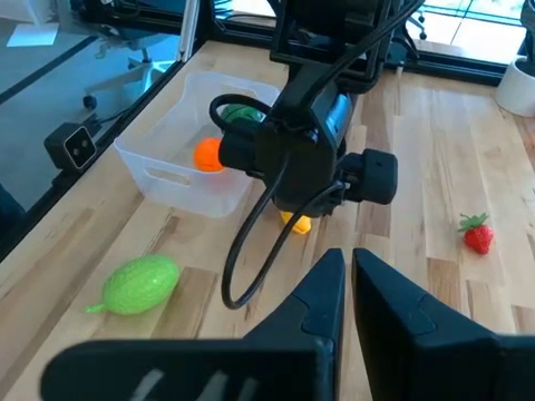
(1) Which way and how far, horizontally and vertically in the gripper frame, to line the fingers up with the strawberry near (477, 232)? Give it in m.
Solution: right 0.186, down 0.131
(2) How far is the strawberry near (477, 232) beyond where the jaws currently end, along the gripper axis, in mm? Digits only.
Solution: 297
